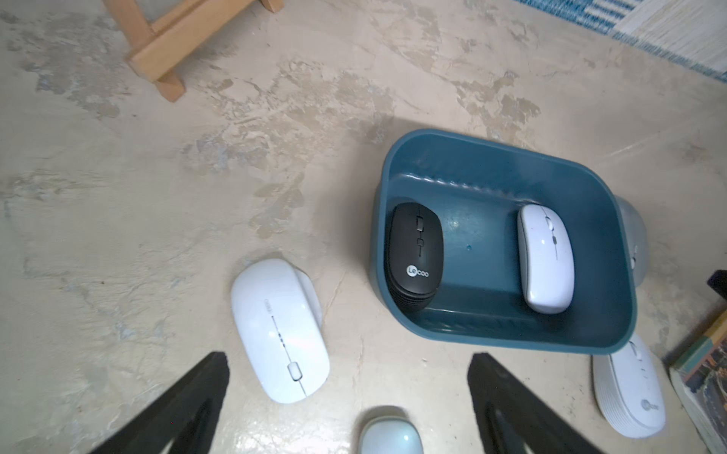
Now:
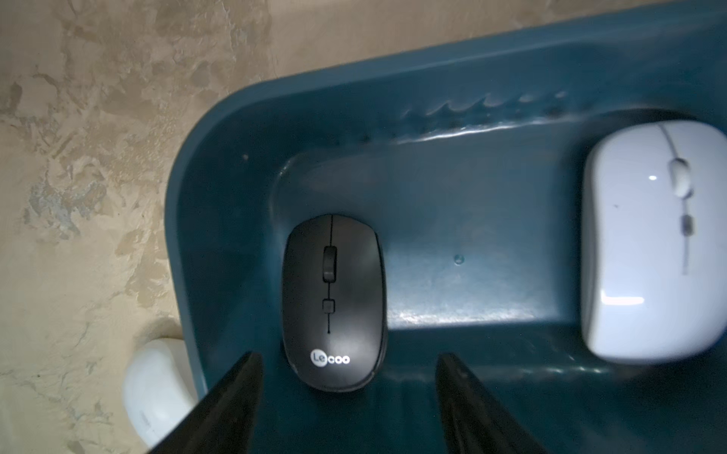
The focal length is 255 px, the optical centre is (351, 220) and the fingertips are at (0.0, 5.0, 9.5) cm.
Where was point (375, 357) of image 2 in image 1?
[437, 282]
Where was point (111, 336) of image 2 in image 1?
[215, 256]
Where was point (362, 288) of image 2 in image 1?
[434, 241]
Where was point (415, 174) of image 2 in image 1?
[453, 200]
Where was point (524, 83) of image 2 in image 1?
[503, 169]
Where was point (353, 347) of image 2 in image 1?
[429, 269]
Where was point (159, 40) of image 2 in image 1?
[335, 100]
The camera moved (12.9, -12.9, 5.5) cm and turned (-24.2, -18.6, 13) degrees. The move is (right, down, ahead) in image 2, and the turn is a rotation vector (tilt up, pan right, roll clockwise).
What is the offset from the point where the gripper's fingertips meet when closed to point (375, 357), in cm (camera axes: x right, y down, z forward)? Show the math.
In image 1: (437, 282)
Lens distortion: small
Corrected for the turn = (437, 282) rotated by (24.2, 18.6, -13) degrees = (547, 138)
Disparity in y = 138 - 357 = -219 px
Pixels from centre = 138 - 220 = -82 px
Depth = (focal length · move down - pixels from centre · move ahead) / disparity = (255 · (-12.9) - (-82) · 5.5) / (-219) = (-3289.5 - (-451)) / (-219) = -2838.5 / (-219) = 13.0 cm
Right of the camera ≈ 1.2 cm
Down from the camera ≈ 6.6 cm
Offset = (right, down, depth) - fingertips = (1.2, 6.6, 13.0) - (0.0, 5.0, 9.5) = (1.2, 1.6, 3.5) cm
Between the fingers? no
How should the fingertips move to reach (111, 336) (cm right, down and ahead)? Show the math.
In image 1: (215, 256)
Lens distortion: small
Corrected for the turn = (215, 256) rotated by (24.2, 18.6, -13) degrees = (306, 167)
Disparity in x = 306 - 111 = 195 px
Pixels from centre = 306 - 351 = -45 px
Depth = (focal length · move right - pixels from centre · move ahead) / disparity = (255 · 12.9 - (-45) · 5.5) / 195 = (3289.5 - (-247.5)) / 195 = 3537 / 195 = 18.1 cm
Right of the camera ≈ -17.1 cm
Down from the camera ≈ 7.8 cm
Offset = (right, down, depth) - fingertips = (-17.1, 7.8, 18.1) - (0.0, 5.0, 9.5) = (-17.1, 2.8, 8.6) cm
Between the fingers? no
